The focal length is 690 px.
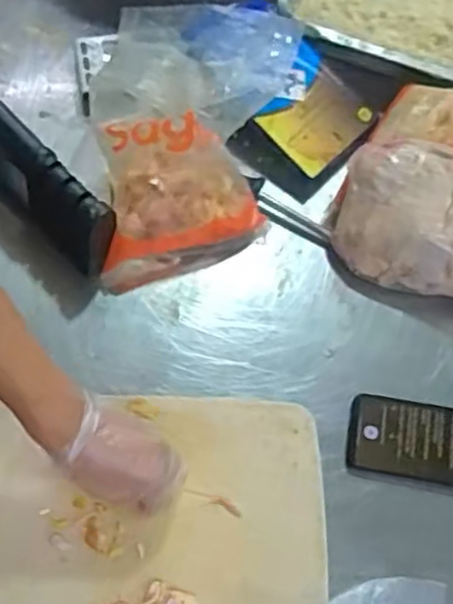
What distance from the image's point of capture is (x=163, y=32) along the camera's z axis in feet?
2.568

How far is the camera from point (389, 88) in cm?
83.6

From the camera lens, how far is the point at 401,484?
2.181 ft

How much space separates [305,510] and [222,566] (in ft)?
0.317

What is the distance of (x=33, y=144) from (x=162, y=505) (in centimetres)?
36.5

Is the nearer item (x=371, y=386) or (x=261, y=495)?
(x=261, y=495)

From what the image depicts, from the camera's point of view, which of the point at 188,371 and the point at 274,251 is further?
the point at 274,251

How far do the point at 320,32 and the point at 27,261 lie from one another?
400 millimetres

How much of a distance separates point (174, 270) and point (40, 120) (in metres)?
0.234

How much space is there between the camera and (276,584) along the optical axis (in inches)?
23.74

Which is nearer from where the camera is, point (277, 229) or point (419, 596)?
point (419, 596)

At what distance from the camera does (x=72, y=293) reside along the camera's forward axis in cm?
70.8

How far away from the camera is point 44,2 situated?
34.47 inches

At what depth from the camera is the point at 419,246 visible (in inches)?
28.07

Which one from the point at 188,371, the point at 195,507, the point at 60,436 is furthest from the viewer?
the point at 188,371

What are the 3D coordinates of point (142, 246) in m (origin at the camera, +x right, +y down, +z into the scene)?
(-0.086, -0.052, 0.698)

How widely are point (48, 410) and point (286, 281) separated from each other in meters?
0.326

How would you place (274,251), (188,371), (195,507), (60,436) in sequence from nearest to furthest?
1. (60,436)
2. (195,507)
3. (188,371)
4. (274,251)

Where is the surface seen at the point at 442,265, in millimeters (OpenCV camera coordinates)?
(205, -29, 721)

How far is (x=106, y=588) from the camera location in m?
0.577

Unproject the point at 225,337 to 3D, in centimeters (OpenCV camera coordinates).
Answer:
(-0.3, 3.9, 71.3)

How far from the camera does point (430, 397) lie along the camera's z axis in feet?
2.326

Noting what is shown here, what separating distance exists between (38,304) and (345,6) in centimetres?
49.8
